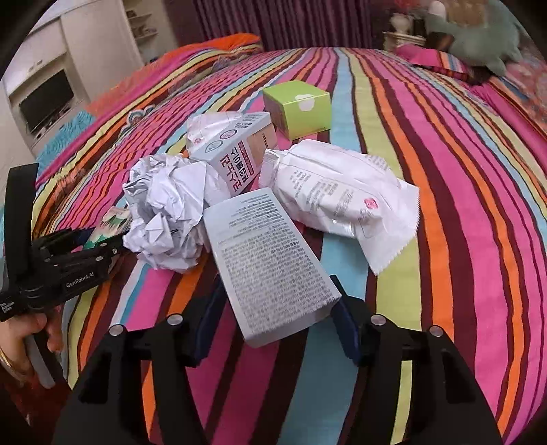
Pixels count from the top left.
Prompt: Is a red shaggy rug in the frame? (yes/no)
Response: no

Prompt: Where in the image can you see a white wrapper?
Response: 338,195

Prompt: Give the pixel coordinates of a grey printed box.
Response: 269,263

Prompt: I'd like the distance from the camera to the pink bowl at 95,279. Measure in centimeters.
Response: pink bowl not found

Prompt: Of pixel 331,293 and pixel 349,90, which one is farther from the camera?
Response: pixel 349,90

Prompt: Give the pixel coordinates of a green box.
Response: 297,109

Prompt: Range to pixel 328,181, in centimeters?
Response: ~12.1 centimeters

